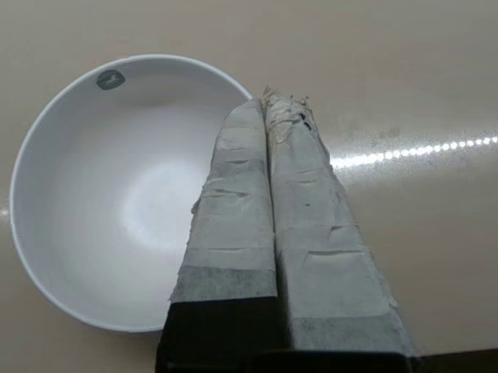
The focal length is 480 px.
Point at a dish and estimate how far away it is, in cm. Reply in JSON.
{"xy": [120, 194], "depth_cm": 24.4}
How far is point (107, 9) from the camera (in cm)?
29.8
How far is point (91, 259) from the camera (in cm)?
21.5
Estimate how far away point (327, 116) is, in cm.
26.0
